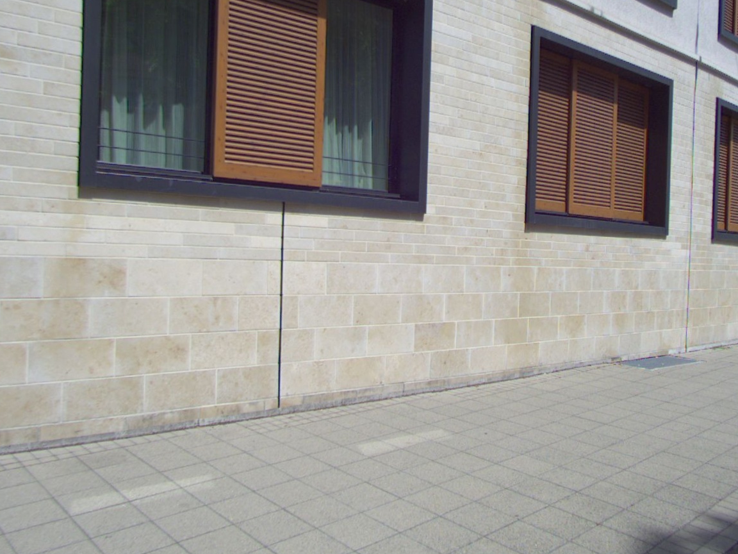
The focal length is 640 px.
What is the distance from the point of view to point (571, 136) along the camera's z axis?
7519mm

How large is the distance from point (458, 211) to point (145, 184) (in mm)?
3028

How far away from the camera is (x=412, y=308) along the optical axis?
5984mm

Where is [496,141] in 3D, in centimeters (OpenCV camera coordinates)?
(131, -134, 648)

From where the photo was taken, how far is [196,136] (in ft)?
17.8

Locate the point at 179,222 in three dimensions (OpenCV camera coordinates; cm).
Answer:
(-141, -39, 476)

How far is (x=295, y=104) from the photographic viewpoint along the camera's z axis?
543 cm

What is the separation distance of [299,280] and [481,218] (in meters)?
2.14

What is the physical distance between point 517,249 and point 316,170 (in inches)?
97.2

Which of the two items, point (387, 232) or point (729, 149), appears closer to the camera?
point (387, 232)

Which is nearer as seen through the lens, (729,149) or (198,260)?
(198,260)

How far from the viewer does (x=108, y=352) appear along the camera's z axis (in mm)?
4494

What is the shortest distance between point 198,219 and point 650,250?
612cm

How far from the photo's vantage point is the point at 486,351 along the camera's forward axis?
656 centimetres

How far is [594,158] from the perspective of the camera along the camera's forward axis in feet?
25.9

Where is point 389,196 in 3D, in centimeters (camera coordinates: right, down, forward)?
(20, -75, 616)

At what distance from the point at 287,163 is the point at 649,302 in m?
5.48

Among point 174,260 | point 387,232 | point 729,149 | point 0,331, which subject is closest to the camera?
point 0,331

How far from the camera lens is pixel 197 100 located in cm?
538

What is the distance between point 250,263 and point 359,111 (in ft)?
6.76

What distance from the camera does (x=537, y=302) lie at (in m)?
6.98

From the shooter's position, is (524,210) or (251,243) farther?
(524,210)

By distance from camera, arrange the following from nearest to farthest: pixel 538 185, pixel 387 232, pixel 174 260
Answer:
pixel 174 260
pixel 387 232
pixel 538 185
